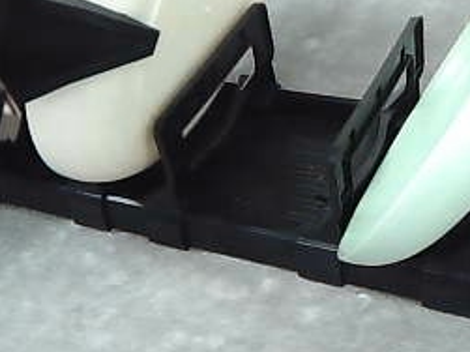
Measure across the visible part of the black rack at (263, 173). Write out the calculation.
True span ≈ 12.5 cm
Edges: (196, 248), (254, 5)
Span in the image = √((254 - 196)² + (248 - 5)²) = 250 px
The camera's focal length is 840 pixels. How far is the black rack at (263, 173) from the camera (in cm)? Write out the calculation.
Distance = focal length · true span / span in the image = 840 · 12.5 / 250 = 42.0 cm
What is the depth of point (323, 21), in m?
0.545
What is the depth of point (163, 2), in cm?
33.1
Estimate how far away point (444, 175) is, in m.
0.271
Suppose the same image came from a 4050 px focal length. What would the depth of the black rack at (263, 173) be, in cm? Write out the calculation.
Distance = focal length · true span / span in the image = 4050 · 12.5 / 250 = 202.5 cm
